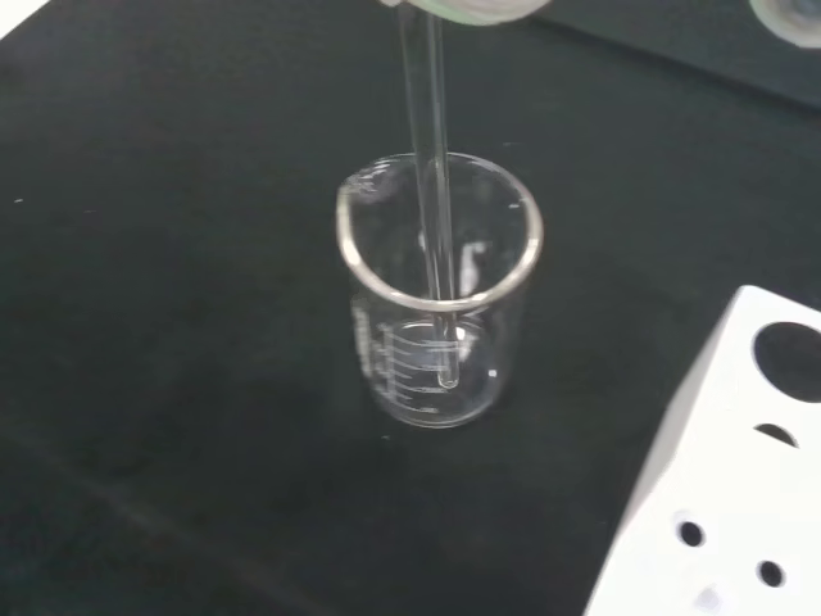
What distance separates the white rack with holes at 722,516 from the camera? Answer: Depth: 299 millimetres.
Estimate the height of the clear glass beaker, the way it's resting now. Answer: Its top is 98 millimetres up.
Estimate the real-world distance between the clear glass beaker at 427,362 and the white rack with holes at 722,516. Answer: Just about 129 millimetres.
